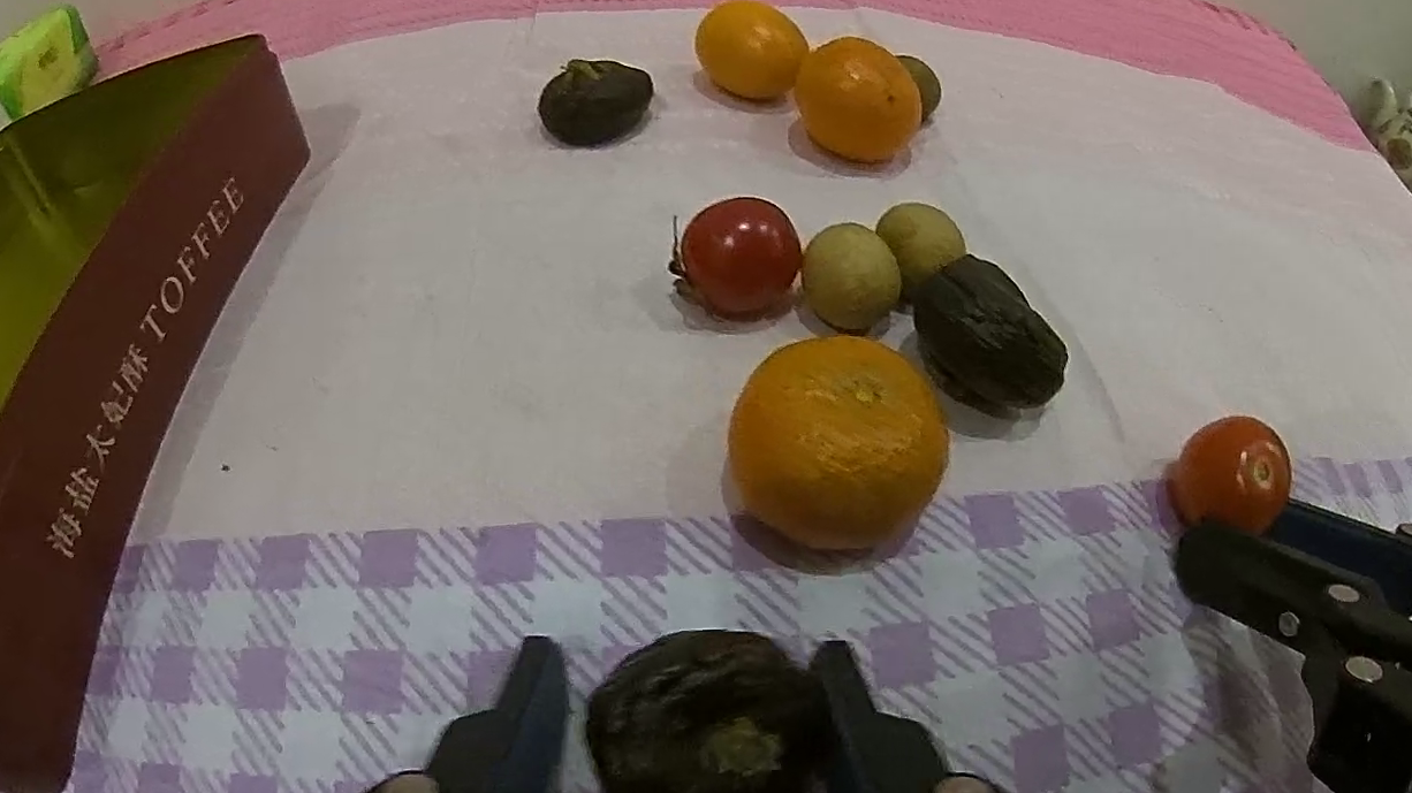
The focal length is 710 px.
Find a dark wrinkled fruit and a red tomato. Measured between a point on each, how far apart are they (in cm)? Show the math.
Dark wrinkled fruit: pixel (708, 729), depth ≈ 9.7 cm
Red tomato: pixel (739, 251), depth ≈ 15.3 cm
Offset across the image ≈ 8.7 cm
Depth offset = 15.3 - 9.7 = 5.6 cm
Total distance = √(offset across the image² + depth offset²) = √(8.7² + 5.6²) = 10.3 cm
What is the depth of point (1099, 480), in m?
0.147
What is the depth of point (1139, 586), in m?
0.133
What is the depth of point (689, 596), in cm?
13.4
